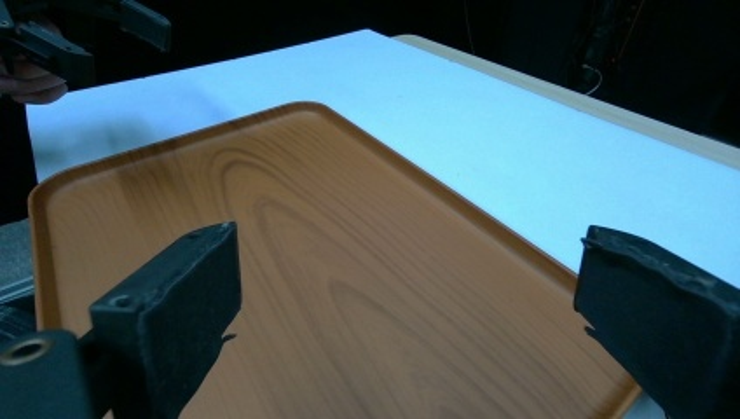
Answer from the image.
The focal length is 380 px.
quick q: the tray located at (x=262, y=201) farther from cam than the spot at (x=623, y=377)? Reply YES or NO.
YES

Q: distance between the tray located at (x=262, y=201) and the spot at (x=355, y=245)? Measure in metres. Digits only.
0.091

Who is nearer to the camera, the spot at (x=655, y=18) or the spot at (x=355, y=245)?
spot at (x=355, y=245)

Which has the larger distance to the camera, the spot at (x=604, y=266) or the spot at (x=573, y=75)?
spot at (x=573, y=75)

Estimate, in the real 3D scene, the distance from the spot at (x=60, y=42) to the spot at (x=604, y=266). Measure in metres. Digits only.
0.312

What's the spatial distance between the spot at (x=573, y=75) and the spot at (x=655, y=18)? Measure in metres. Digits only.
0.311

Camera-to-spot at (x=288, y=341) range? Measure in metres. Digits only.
0.211

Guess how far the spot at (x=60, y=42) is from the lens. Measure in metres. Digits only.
0.236

